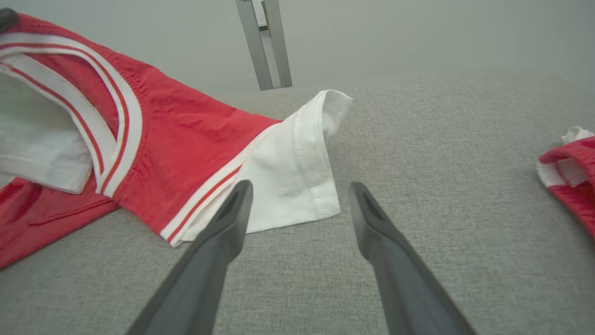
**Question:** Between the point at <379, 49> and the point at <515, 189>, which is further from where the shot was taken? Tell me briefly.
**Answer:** the point at <379, 49>

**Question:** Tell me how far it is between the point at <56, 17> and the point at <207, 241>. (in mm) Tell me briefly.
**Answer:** Estimated: 896 millimetres.

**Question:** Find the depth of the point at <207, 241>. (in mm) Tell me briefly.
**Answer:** Roughly 76 millimetres from the viewpoint.

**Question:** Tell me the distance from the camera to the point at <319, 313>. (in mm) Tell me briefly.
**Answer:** 135 millimetres.

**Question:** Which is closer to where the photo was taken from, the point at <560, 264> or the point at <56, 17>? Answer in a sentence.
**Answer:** It looks like the point at <560, 264> is nearer.

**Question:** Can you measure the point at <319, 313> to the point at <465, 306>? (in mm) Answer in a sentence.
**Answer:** I'd say 78 millimetres.

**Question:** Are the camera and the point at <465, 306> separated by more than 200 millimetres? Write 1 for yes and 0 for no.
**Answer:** 0

